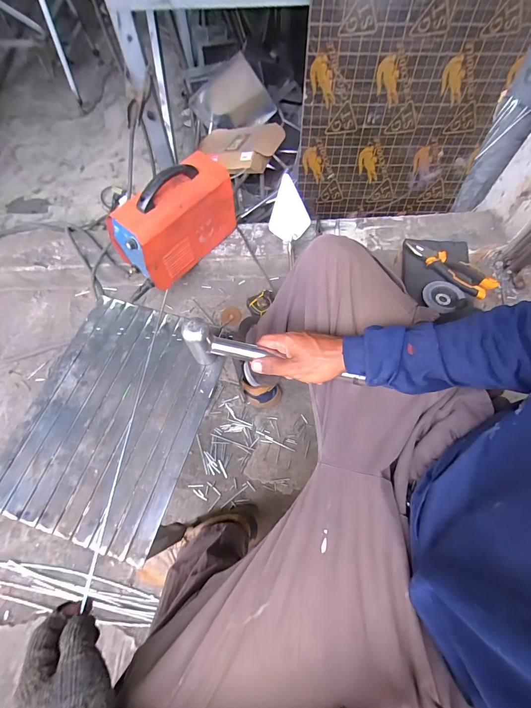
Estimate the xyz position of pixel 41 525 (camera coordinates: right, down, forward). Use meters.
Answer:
(-0.290, 0.221, 0.401)

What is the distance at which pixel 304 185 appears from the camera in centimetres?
100.9

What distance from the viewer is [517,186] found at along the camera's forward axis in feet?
3.002

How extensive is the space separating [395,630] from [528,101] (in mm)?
1282

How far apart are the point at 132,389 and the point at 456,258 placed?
2.278 ft

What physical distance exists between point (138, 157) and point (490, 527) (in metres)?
2.018

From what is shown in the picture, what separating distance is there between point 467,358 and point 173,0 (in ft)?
3.188

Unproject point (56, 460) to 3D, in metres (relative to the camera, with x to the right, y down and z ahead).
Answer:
(-0.294, 0.149, 0.435)

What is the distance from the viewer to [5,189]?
1615mm

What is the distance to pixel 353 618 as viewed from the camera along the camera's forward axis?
1.045 ft

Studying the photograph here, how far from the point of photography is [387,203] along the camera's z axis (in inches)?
41.97

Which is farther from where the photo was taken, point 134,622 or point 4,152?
point 4,152

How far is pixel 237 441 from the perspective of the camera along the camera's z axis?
0.826m

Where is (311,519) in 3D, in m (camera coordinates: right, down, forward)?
(0.055, 0.196, 0.366)

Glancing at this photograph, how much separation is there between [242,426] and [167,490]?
427 millimetres

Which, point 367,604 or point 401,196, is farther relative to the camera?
point 401,196

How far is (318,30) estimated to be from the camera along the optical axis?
2.429 feet

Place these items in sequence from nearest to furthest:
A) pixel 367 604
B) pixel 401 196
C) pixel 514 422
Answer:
pixel 514 422 < pixel 367 604 < pixel 401 196

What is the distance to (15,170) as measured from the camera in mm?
1652

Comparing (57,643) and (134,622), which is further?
(134,622)

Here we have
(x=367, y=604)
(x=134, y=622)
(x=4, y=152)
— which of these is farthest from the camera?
(x=4, y=152)

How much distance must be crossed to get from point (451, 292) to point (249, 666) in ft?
2.212

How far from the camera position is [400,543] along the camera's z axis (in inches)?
13.08
